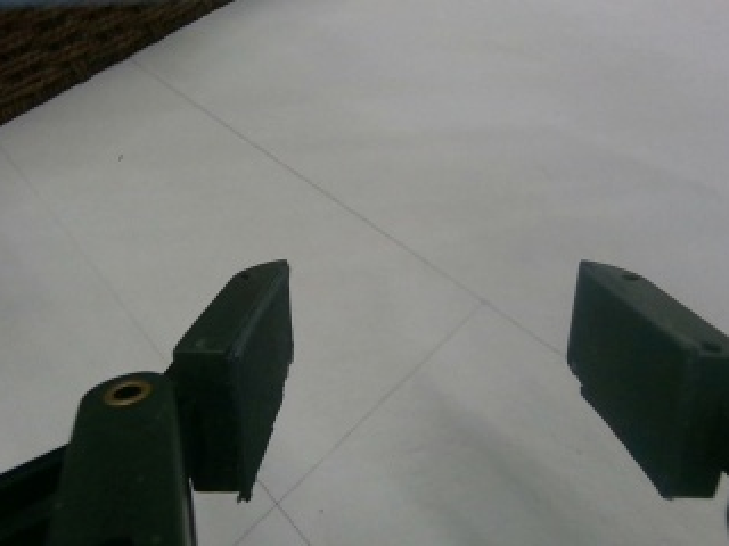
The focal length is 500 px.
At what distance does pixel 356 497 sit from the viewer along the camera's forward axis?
139 mm

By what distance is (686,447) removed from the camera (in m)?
0.068

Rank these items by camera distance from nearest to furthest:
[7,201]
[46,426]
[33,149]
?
1. [46,426]
2. [7,201]
3. [33,149]

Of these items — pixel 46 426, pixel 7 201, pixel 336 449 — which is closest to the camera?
pixel 336 449

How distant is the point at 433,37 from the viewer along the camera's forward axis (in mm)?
279

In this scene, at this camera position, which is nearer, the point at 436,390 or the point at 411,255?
the point at 436,390

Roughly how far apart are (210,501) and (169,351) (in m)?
0.057

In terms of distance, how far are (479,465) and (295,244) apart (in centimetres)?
10.9

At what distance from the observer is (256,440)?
7.8cm

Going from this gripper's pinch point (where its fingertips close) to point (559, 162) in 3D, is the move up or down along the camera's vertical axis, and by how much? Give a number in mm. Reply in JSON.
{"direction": "up", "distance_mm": 53}

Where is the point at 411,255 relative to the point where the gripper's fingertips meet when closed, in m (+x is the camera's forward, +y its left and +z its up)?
(0.076, -0.004, 0.013)

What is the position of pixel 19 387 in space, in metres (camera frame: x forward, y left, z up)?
(0.182, 0.123, -0.041)

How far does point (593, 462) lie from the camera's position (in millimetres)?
133

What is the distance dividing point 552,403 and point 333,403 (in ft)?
0.219

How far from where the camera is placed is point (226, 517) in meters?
0.142

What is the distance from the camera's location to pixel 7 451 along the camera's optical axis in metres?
0.167

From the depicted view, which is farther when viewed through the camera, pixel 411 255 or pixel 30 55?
pixel 30 55

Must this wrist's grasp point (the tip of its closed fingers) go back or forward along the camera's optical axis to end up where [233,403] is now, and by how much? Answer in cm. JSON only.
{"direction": "back", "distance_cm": 4.1}

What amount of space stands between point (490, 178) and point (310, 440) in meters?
0.126

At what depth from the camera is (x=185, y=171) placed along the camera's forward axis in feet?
0.794

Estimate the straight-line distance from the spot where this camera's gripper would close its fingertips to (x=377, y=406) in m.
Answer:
0.056

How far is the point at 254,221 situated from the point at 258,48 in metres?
0.146

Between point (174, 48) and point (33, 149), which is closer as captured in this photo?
point (33, 149)

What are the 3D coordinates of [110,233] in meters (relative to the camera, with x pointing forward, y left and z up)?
(0.224, 0.112, 0.018)

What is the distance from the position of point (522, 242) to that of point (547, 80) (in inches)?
4.13

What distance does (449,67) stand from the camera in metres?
0.259

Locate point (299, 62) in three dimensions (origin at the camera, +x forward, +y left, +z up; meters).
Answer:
(0.286, 0.037, 0.121)
